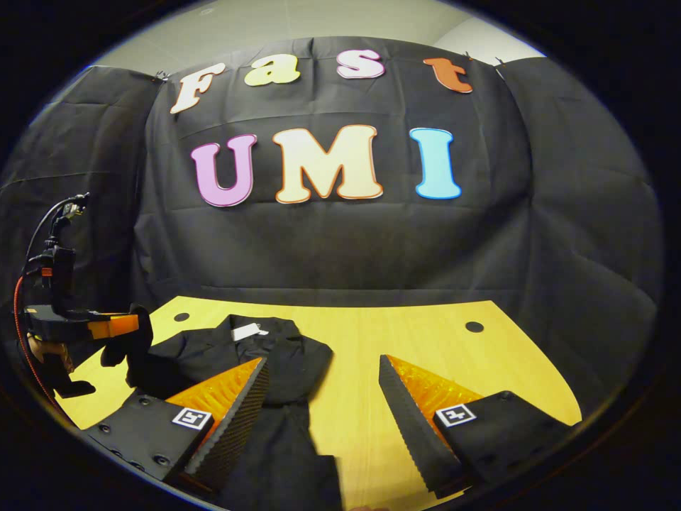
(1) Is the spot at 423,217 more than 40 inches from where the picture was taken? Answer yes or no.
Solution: no
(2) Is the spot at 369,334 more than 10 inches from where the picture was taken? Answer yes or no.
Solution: yes
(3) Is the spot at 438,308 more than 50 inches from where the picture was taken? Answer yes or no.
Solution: no
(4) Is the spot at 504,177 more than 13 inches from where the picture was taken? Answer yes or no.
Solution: yes
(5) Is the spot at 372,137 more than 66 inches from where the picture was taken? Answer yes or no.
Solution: no
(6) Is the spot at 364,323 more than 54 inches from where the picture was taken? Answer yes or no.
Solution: no
